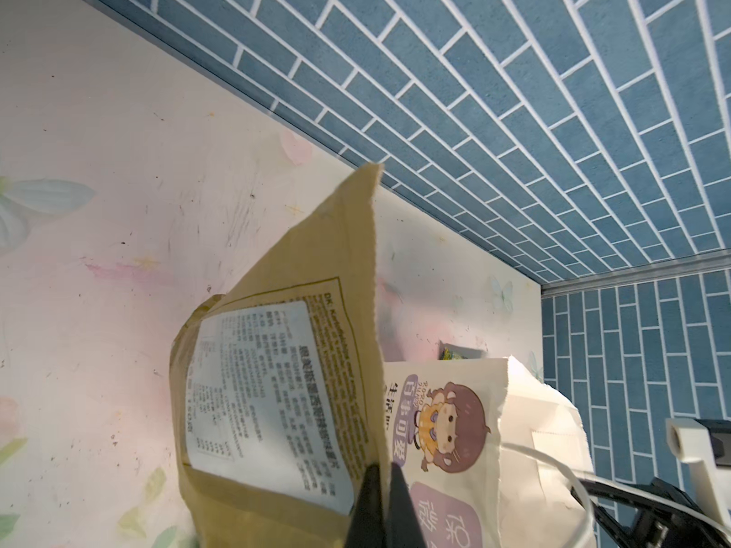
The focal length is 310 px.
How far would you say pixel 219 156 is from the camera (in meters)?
0.430

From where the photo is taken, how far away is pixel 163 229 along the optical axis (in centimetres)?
37.4

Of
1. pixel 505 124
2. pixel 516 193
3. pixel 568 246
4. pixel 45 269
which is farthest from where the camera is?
pixel 568 246

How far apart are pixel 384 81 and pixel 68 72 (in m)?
0.346

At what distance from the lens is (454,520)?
25.5 cm

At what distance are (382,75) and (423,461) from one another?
0.439m

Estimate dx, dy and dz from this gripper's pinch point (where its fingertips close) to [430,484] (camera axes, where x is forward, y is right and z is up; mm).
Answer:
(191, 59, -132)

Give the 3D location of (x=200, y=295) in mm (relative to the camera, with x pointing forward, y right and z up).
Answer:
(380, -197, -26)

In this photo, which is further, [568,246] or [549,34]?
[568,246]

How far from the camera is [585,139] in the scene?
1.494 feet

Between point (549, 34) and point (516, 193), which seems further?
point (516, 193)

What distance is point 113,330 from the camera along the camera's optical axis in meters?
0.327

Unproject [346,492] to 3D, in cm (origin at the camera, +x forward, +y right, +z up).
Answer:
(8.8, -0.6, -6.1)

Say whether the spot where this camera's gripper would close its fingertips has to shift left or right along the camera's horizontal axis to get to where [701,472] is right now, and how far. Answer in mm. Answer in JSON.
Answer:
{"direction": "right", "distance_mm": 280}

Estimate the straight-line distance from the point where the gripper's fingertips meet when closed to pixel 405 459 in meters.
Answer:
0.260

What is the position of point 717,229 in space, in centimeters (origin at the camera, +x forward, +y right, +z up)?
(58.9, 70.5, 8.3)

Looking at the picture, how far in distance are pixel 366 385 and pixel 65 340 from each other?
0.363 meters

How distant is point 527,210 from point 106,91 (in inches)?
26.70

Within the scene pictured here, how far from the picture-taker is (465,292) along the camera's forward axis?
686mm

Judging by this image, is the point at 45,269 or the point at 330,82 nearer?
the point at 45,269

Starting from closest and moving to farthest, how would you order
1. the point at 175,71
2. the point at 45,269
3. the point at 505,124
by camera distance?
1. the point at 45,269
2. the point at 175,71
3. the point at 505,124

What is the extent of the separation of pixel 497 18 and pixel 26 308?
1.755 ft

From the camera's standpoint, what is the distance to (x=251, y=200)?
1.449 ft

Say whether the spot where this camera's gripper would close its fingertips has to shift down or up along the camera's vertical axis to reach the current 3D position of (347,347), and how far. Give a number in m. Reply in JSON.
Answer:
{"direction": "up", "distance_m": 0.038}

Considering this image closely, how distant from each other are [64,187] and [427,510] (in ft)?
1.540

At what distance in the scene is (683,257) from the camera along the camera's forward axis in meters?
0.697

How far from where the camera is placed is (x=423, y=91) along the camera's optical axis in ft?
1.428
